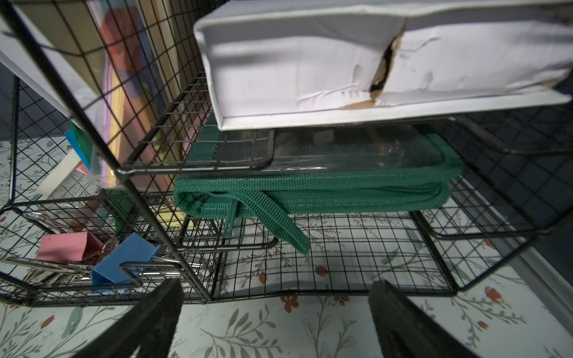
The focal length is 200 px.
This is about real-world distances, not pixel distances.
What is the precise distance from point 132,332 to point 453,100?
6.10 inches

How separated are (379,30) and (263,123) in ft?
0.19

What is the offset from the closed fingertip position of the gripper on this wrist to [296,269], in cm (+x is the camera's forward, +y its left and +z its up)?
(9.9, -1.7, -3.4)

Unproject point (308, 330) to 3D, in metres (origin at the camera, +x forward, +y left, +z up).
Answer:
(0.162, -0.025, -0.117)

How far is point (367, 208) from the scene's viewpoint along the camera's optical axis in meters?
0.12

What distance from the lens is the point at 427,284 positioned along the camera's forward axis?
178mm

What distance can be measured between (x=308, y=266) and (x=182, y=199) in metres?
0.13

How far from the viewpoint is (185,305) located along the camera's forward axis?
0.591 ft

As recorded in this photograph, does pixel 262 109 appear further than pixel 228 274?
No

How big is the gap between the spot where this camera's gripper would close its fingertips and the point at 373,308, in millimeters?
54

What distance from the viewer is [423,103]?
9.7 centimetres

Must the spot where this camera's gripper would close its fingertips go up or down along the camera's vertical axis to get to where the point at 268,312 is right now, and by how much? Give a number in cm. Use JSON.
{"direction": "down", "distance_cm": 5.9}

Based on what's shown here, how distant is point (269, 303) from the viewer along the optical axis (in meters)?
0.18

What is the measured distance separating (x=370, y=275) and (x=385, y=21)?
184mm

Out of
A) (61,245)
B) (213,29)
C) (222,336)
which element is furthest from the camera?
(61,245)

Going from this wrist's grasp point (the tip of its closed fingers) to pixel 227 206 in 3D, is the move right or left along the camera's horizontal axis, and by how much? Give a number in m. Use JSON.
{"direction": "left", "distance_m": 0.032}

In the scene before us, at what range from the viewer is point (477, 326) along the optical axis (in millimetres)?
158

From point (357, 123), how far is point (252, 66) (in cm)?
5.6

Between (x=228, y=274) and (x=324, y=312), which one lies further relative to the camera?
(x=228, y=274)

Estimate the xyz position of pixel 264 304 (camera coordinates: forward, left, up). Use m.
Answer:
(0.177, 0.012, -0.106)

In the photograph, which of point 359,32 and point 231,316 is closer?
point 359,32

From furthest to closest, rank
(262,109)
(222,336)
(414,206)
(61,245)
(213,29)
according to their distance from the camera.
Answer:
(61,245) → (222,336) → (414,206) → (262,109) → (213,29)

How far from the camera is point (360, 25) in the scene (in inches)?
3.11

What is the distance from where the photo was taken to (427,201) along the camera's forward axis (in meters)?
0.13

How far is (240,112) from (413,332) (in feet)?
0.34

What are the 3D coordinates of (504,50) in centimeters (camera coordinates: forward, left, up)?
(8.4, -9.6, 4.9)

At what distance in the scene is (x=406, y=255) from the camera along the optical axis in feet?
0.64
